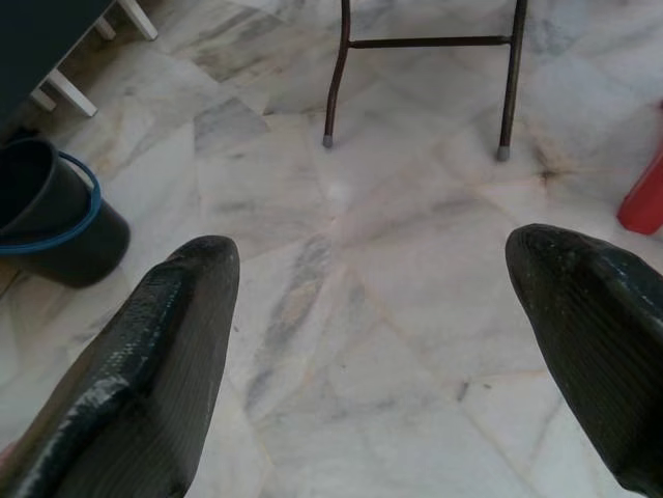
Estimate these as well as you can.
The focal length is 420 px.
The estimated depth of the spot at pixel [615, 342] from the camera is 64 millimeters.
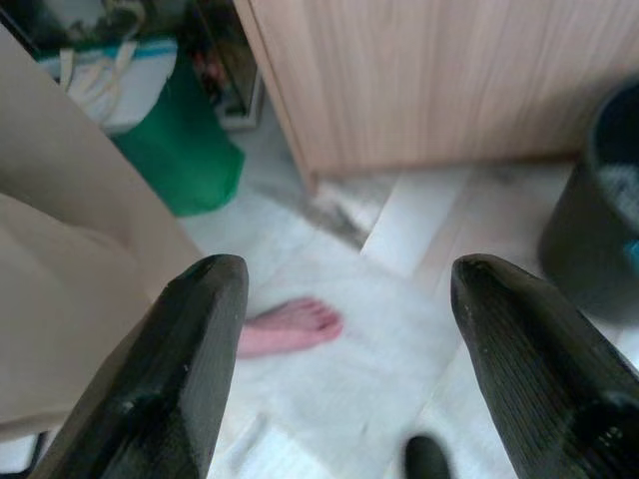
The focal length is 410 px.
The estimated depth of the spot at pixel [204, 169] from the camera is 825 millimeters.
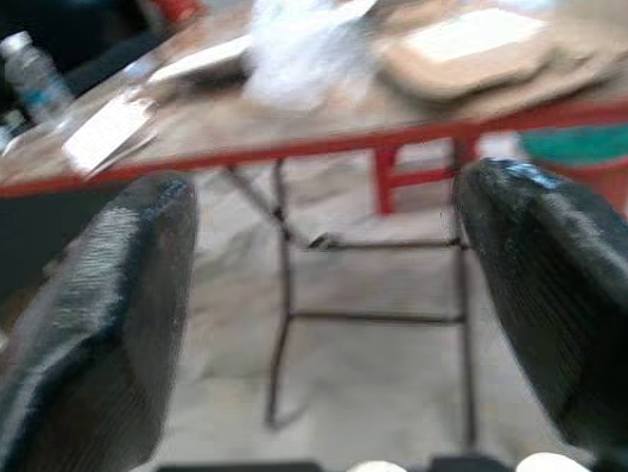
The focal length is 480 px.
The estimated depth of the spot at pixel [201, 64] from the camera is 594 millimeters.
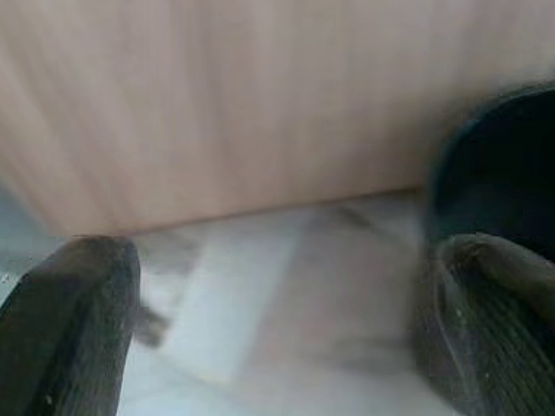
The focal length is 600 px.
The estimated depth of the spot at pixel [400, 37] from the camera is 492 millimeters.
